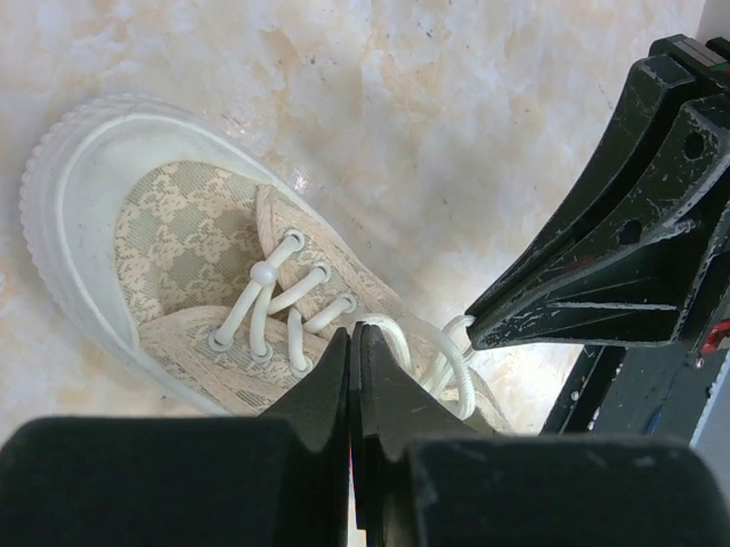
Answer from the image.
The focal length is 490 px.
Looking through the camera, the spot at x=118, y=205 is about 16 centimeters away.
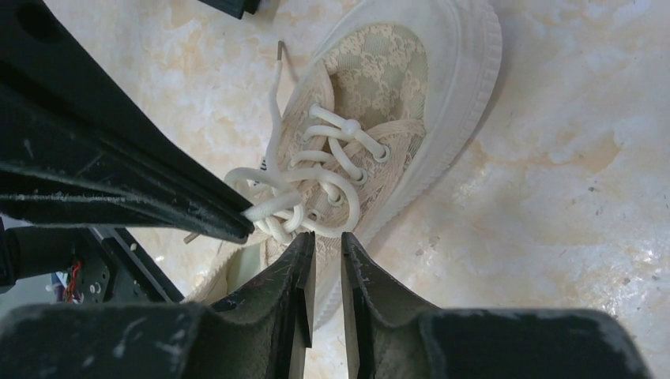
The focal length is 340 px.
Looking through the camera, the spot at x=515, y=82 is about 18 centimeters away.
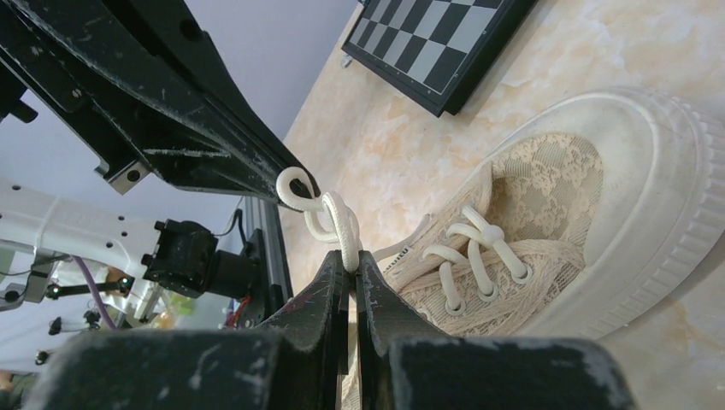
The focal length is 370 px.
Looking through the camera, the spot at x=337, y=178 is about 45 centimeters away.
